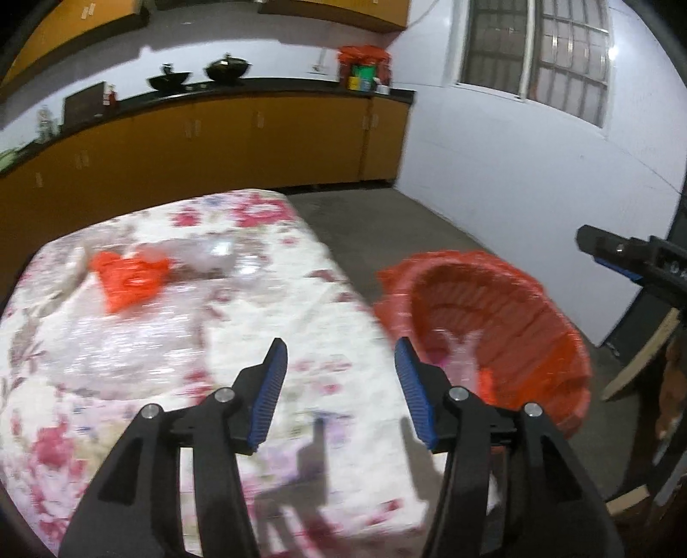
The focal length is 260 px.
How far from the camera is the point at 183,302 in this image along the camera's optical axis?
231 mm

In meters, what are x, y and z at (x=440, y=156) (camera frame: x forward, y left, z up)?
(1.621, -0.693, 0.869)

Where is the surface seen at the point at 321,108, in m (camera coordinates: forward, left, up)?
(1.442, 0.129, 1.108)

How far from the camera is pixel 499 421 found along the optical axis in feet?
0.208

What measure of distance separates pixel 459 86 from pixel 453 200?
0.839 m

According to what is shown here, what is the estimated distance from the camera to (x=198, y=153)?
4.141 ft

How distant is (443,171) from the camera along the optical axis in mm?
1642

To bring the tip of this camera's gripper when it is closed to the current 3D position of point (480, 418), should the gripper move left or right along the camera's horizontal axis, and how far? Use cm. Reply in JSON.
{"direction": "right", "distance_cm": 4.1}

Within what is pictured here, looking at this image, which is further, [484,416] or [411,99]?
[411,99]

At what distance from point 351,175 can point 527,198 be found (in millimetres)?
1250

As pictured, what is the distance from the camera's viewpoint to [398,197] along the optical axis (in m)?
1.973

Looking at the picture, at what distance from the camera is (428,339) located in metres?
0.383

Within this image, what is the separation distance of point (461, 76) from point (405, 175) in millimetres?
962

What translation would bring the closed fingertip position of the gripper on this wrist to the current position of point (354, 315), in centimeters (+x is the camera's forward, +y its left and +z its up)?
(11.3, -1.2, 0.2)

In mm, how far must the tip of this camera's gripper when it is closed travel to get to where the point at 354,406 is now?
69

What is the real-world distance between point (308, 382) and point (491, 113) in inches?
67.81

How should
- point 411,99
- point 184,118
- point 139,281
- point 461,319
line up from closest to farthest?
point 139,281 → point 461,319 → point 184,118 → point 411,99

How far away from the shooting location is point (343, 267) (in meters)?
1.179

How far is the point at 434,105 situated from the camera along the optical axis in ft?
4.916

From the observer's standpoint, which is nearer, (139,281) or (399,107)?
(139,281)

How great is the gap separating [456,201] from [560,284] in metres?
0.890

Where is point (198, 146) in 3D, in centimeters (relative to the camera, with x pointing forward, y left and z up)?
(123.4, 84.2, 78.4)

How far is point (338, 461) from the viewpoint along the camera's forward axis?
0.139m

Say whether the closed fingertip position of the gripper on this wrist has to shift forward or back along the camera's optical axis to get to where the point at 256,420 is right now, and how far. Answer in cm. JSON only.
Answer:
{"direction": "back", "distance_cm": 6.3}

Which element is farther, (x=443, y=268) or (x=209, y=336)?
(x=443, y=268)

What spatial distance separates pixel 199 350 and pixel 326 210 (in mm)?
1529

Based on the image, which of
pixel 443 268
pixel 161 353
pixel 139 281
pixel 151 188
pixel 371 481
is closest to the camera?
pixel 371 481
